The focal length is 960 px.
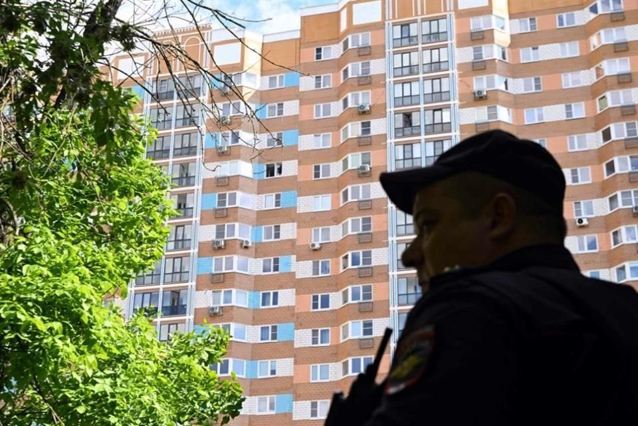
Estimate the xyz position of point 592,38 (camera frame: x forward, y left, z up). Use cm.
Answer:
(5378, -1528, 974)

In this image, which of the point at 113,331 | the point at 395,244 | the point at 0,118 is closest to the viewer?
the point at 0,118

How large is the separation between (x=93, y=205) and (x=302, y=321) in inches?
1454

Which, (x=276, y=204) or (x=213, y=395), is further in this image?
(x=276, y=204)

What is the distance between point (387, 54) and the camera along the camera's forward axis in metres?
56.8

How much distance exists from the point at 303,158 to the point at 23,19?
164 ft

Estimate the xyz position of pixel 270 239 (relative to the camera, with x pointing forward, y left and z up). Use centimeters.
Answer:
(5547, 278, -155)

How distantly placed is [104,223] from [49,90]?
10237 mm

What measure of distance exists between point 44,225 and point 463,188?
42.8ft

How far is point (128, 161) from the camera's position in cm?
1761

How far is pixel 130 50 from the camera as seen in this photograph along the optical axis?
6570 millimetres

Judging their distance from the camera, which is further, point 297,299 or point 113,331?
point 297,299

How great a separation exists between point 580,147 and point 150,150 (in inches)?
1027

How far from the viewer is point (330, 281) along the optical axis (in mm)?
53188

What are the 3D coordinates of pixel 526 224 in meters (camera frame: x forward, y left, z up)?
(2.30, -0.49, -0.03)

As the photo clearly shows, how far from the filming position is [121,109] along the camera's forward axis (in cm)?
650

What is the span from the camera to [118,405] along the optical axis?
14.2 metres

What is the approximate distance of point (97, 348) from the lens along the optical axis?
1362cm

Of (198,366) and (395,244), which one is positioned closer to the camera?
(198,366)

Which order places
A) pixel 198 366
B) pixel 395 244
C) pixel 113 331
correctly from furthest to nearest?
pixel 395 244 → pixel 198 366 → pixel 113 331

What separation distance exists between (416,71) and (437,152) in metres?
5.46

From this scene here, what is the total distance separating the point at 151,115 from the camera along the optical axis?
5953 centimetres

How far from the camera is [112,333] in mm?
13758
